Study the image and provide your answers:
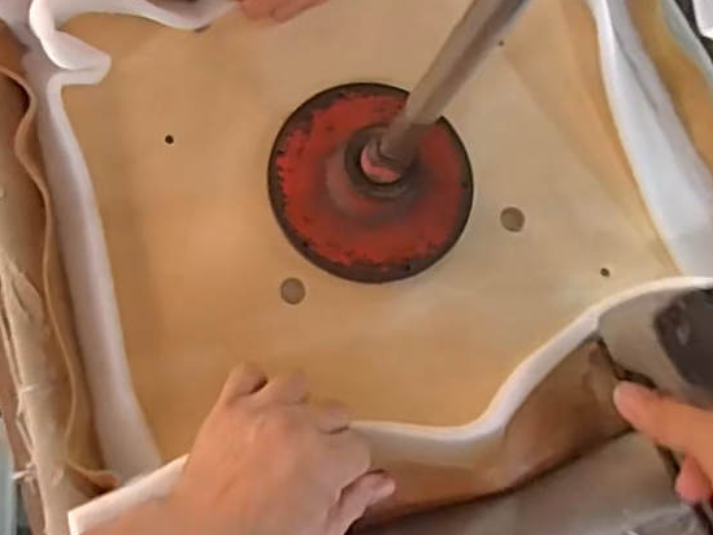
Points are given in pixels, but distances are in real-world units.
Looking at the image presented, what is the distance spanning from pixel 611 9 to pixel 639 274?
0.198 meters

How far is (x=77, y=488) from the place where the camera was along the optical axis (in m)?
0.490

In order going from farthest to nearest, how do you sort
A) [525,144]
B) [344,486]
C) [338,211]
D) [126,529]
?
[525,144]
[338,211]
[344,486]
[126,529]

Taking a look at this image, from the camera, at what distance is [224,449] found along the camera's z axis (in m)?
0.453

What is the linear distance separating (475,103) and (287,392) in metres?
0.263

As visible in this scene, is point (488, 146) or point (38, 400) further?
point (488, 146)

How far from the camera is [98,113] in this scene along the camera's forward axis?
0.540 metres

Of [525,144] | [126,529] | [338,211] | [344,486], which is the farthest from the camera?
[525,144]

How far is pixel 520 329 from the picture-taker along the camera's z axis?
567 mm

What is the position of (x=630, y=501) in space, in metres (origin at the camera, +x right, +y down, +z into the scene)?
(0.167, 0.144, 0.545)

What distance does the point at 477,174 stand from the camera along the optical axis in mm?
593

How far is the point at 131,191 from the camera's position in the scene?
0.548 metres

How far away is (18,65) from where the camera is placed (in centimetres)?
53.8

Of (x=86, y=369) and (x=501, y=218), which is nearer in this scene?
(x=86, y=369)

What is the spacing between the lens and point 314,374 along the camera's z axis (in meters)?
0.555

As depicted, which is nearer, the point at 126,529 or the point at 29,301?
the point at 126,529

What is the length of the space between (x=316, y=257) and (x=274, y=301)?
0.140 ft

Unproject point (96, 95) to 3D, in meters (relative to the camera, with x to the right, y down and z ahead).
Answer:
(-0.189, -0.125, 0.541)

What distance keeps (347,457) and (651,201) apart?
30.5 centimetres

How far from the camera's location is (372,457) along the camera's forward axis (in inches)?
19.68

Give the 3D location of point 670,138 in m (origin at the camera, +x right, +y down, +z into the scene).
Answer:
(0.229, -0.098, 0.616)

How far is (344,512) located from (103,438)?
0.160m

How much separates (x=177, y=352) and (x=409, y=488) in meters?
0.175
